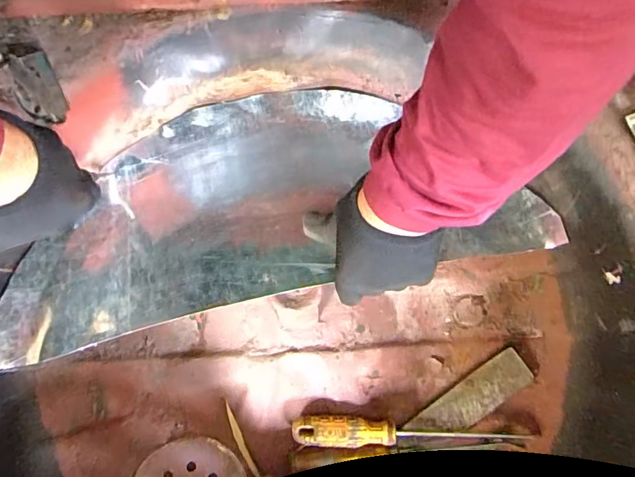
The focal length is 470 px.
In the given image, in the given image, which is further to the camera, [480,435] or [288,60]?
[288,60]

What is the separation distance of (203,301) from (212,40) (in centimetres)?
26.9

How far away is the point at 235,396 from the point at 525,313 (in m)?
0.328

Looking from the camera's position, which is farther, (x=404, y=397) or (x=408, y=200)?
(x=404, y=397)

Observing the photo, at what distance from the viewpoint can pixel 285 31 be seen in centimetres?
50.4

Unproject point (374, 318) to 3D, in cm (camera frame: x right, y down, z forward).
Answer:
(6.2, 8.7, 51.2)

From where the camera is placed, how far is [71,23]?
0.465 m

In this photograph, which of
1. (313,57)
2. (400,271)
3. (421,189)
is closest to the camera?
(421,189)

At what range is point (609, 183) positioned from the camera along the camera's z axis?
0.421 metres

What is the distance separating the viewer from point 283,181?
0.534m

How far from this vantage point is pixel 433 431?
48.3 cm

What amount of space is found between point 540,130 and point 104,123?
449 millimetres

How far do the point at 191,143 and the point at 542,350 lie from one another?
18.18 inches

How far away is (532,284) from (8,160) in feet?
1.654

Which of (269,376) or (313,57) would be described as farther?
(313,57)

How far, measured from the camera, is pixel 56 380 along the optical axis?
0.514 m

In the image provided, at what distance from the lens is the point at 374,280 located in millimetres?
411

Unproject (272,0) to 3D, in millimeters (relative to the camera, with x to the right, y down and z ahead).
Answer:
(-43, -227, 455)

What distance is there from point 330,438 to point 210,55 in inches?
16.48

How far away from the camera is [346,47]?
0.524m

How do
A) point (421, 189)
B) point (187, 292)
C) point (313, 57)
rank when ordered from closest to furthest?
1. point (421, 189)
2. point (187, 292)
3. point (313, 57)

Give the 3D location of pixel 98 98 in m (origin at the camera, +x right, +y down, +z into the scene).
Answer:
(-0.224, -0.143, 0.487)

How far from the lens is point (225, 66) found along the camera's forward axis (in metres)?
0.544
